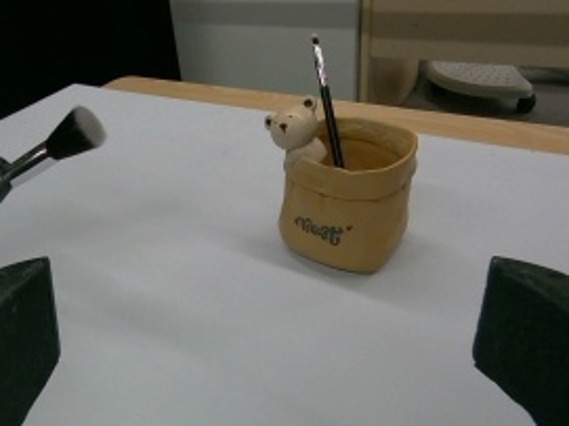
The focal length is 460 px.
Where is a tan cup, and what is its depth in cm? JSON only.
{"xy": [343, 210], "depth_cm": 26.4}
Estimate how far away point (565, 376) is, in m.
0.072
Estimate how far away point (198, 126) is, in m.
0.507
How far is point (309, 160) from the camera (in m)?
0.262
